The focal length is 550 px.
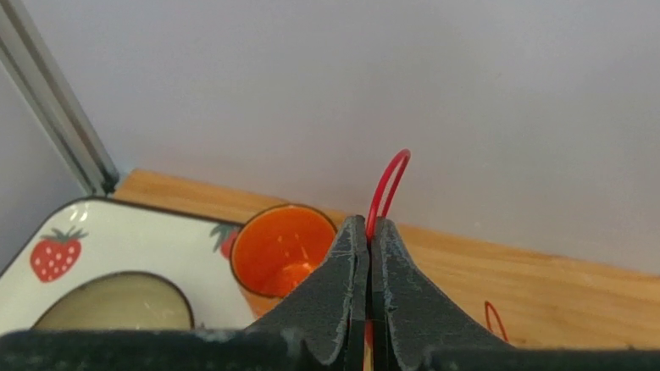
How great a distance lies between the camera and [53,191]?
2.050ft

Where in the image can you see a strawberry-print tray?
[78, 243]

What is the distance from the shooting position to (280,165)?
1.803 ft

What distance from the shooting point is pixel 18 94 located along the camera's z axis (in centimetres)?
56.1

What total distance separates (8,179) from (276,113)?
0.288 meters

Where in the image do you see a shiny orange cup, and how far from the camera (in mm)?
[285, 246], 489 mm

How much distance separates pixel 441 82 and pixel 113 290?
1.025 feet

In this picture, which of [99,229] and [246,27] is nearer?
[246,27]

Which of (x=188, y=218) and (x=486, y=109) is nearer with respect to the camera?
(x=486, y=109)

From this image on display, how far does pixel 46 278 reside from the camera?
0.550m

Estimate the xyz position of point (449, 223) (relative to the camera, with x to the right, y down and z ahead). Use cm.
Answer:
(11.5, 3.6, 52.2)

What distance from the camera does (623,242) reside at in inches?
18.03

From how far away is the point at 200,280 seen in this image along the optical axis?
0.528 meters

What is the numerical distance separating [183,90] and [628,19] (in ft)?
1.230

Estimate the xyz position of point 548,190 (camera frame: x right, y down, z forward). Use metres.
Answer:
(0.183, 0.004, 0.446)

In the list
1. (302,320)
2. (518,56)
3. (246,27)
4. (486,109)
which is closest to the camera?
(302,320)

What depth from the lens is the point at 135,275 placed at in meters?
0.463

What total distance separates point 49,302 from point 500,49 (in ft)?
1.499

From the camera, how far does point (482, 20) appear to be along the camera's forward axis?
35.5cm

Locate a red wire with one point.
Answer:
(381, 196)
